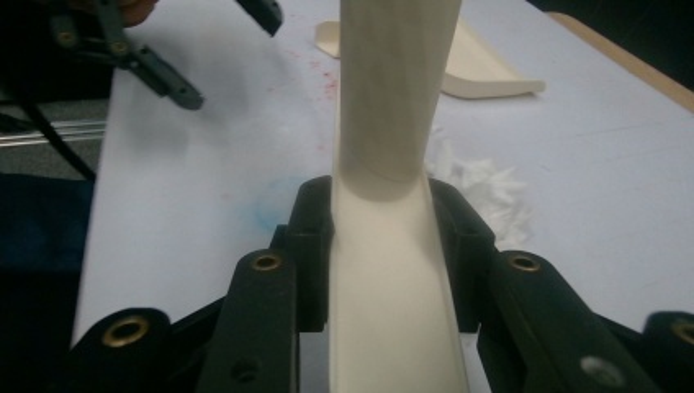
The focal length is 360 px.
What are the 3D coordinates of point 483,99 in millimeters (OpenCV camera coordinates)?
(118, -84, 305)

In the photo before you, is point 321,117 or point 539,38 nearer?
point 321,117

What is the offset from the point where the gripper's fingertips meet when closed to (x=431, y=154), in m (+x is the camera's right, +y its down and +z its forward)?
(0.050, -0.035, 0.136)

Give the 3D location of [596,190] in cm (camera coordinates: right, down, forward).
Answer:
(17.3, -0.4, 24.4)

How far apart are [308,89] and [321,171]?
90mm

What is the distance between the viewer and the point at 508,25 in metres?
0.422

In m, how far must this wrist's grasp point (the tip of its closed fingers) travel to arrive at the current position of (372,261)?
0.030

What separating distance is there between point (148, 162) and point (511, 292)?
0.212 metres

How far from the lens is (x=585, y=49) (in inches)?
15.90

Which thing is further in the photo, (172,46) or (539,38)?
(539,38)

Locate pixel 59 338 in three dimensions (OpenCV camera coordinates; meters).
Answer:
(-0.142, 0.070, 0.175)

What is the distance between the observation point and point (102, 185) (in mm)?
196

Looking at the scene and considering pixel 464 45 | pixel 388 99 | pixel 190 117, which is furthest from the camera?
pixel 464 45

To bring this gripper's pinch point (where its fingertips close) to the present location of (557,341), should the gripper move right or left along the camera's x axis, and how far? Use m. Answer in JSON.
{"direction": "right", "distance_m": 0.023}

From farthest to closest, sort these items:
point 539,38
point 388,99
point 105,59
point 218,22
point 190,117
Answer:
1. point 539,38
2. point 218,22
3. point 190,117
4. point 105,59
5. point 388,99

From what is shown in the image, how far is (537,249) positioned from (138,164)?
0.780 feet

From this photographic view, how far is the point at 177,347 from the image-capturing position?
0.063m

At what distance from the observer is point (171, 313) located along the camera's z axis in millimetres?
155

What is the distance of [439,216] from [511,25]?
42.8 centimetres

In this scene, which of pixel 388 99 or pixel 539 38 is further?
pixel 539 38

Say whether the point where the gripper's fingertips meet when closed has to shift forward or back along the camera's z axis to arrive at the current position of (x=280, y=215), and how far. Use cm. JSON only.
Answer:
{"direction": "forward", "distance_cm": 8.5}

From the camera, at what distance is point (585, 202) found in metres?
0.235

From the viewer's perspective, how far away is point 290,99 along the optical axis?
0.888 ft

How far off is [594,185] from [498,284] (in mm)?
232

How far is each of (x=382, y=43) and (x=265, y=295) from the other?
5.4cm

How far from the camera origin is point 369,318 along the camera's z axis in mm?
75

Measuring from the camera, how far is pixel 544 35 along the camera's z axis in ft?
1.366
